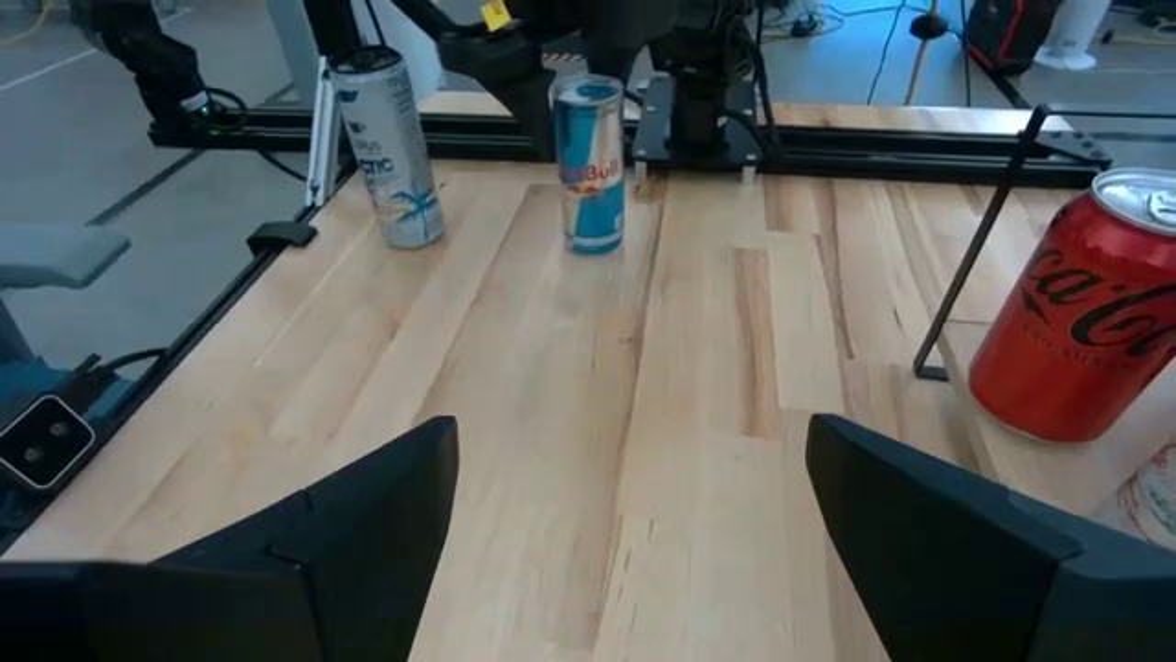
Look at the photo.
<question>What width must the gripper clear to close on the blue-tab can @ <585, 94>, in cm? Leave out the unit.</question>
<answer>4.9</answer>
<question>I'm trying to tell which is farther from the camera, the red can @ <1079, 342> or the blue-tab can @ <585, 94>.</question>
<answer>blue-tab can</answer>
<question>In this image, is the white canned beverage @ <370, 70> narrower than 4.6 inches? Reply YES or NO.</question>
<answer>YES</answer>
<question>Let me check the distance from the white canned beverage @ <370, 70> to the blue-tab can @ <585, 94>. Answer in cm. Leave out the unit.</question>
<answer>15.8</answer>
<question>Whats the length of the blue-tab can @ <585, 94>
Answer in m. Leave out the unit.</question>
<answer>0.139</answer>
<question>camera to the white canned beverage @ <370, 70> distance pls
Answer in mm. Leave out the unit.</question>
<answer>433</answer>
